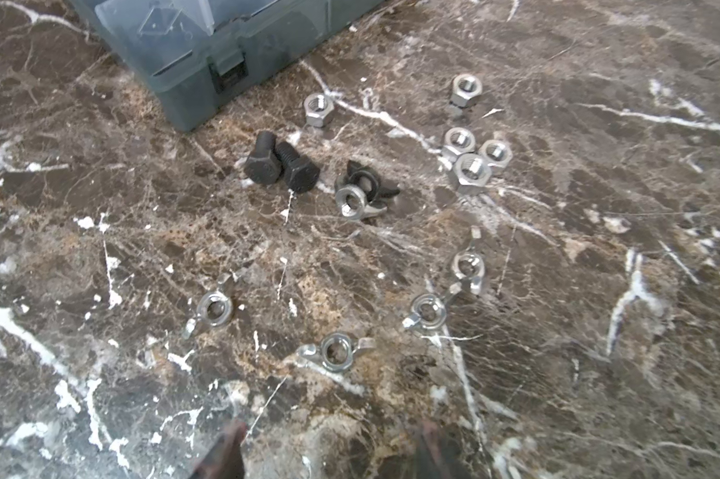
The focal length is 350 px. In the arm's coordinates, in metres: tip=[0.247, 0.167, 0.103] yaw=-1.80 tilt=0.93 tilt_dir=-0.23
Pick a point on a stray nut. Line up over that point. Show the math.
Stray nut: pixel (470, 174)
Going straight down, the gripper lands at: (329, 442)
Offset right in the image ≈ 0.095 m
Offset up in the image ≈ 0.153 m
Image right, in the arm's axes = (cos(yaw), sin(yaw)) = (cos(-1.80), sin(-1.80)) = (-0.227, -0.974)
Image up, in the arm's axes = (-sin(yaw), cos(yaw)) = (0.974, -0.227)
Move = offset right · image right + offset up · image up = 0.095 · (-0.227, -0.974) + 0.153 · (0.974, -0.227) = (0.127, -0.127) m
Target = tip + move = (0.247, 0.167) + (0.127, -0.127) = (0.374, 0.040) m
Distance to move = √(0.127² + (-0.127)²) = 0.180 m
Lined up before moving (within 0.02 m)? 0.180 ≥ 0.02, so no
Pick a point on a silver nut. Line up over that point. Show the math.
Silver nut: pixel (466, 85)
Going straight down, the gripper lands at: (329, 442)
Offset right in the image ≈ 0.103 m
Offset up in the image ≈ 0.228 m
Image right, in the arm's axes = (cos(yaw), sin(yaw)) = (cos(-1.80), sin(-1.80)) = (-0.227, -0.974)
Image up, in the arm's axes = (-sin(yaw), cos(yaw)) = (0.974, -0.227)
Move = offset right · image right + offset up · image up = 0.103 · (-0.227, -0.974) + 0.228 · (0.974, -0.227) = (0.199, -0.152) m
Target = tip + move = (0.247, 0.167) + (0.199, -0.152) = (0.446, 0.015) m
Distance to move = √(0.199² + (-0.152)²) = 0.250 m
Lined up before moving (within 0.02 m)? 0.250 ≥ 0.02, so no
